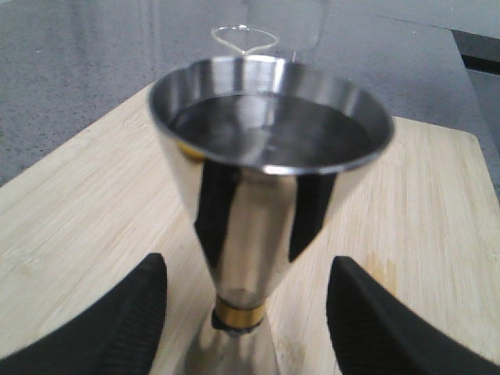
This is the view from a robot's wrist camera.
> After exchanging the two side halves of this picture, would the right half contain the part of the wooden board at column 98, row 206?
yes
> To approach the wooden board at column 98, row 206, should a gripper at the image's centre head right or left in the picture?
left
